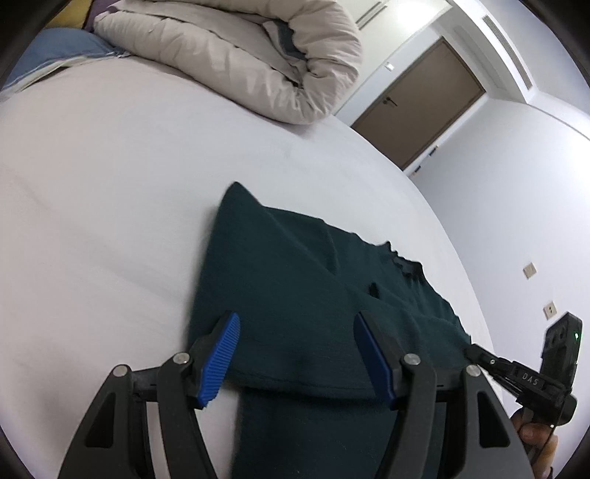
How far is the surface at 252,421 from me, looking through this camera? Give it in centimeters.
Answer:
11.3
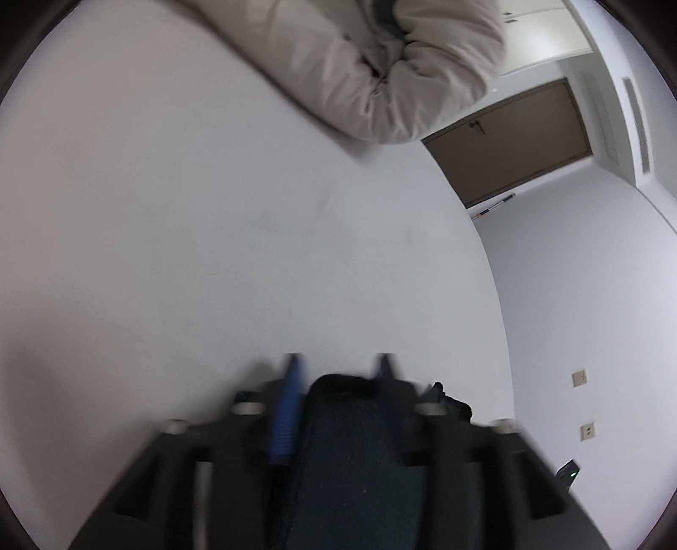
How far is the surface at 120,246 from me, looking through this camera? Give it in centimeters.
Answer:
9.4
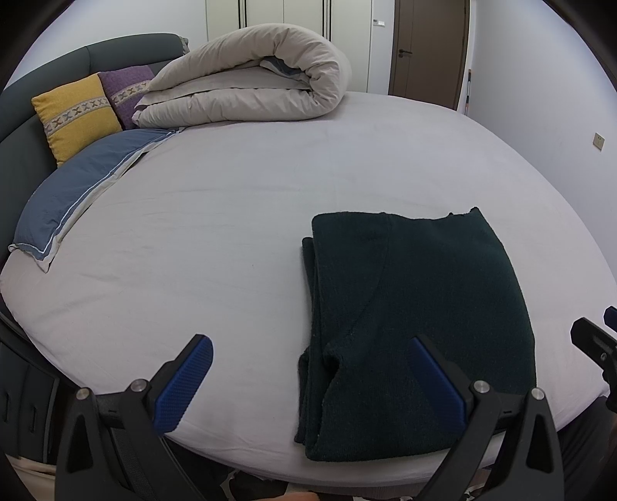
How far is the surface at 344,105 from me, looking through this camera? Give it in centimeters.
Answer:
87.4
